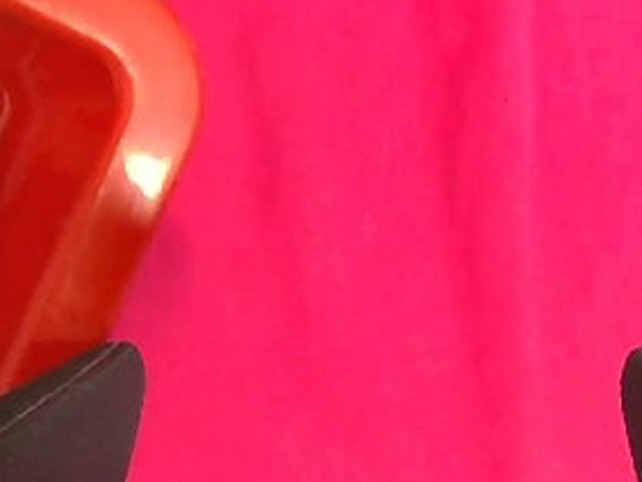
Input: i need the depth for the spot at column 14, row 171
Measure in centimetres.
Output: 18.8
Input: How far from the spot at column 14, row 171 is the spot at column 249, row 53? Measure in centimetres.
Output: 7.4
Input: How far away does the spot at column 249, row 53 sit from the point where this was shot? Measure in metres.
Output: 0.236
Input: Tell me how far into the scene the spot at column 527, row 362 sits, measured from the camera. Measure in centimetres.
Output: 29.0
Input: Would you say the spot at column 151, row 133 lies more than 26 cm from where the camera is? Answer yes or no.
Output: no
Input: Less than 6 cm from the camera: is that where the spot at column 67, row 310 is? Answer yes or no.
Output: no
